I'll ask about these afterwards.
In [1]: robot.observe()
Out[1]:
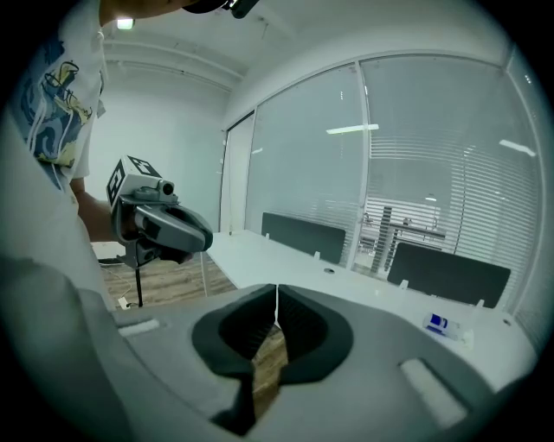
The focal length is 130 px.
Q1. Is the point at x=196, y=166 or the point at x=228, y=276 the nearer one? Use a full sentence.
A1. The nearer to the camera, of the point at x=196, y=166 and the point at x=228, y=276, is the point at x=228, y=276.

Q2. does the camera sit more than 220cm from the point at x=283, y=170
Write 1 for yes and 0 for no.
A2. 0

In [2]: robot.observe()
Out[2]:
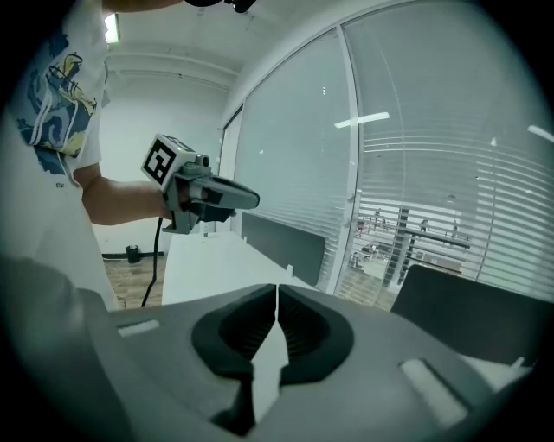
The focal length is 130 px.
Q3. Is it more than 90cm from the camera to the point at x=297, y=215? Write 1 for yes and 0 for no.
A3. 0

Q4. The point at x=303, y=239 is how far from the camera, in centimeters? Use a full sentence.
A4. The z-distance from the camera to the point at x=303, y=239 is 59.8cm.

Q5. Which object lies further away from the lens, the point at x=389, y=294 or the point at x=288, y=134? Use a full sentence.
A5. Between the point at x=389, y=294 and the point at x=288, y=134, the object deeper in the scene is the point at x=288, y=134.

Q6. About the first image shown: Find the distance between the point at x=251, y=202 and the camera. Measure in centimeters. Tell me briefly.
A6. Measured from the camera, the point at x=251, y=202 is 147.7cm away.

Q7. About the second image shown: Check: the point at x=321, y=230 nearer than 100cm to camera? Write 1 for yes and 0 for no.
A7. 1

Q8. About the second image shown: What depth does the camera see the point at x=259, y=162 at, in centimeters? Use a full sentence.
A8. The distance between the lens and the point at x=259, y=162 is 94.5cm.

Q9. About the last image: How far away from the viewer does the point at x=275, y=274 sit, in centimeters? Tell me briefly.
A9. The scene depth at the point at x=275, y=274 is 64.9cm.

